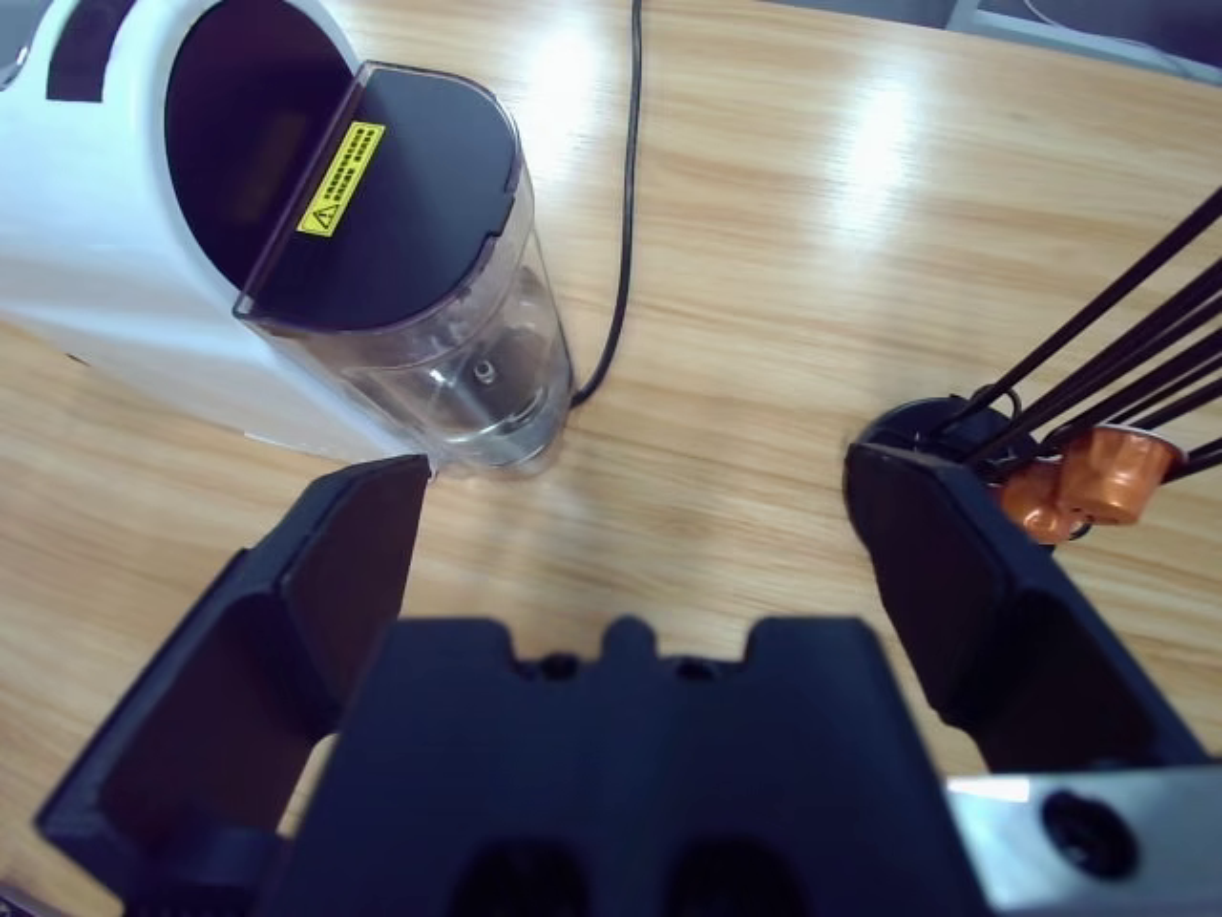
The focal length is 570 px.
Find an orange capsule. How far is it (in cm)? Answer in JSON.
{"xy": [1117, 467], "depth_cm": 17.5}
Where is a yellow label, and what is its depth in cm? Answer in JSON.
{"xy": [354, 153], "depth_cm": 18.5}
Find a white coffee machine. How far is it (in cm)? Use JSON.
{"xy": [273, 230], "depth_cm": 17.8}
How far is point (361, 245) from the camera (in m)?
0.17
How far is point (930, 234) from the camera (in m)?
0.36
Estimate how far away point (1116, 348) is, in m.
0.17
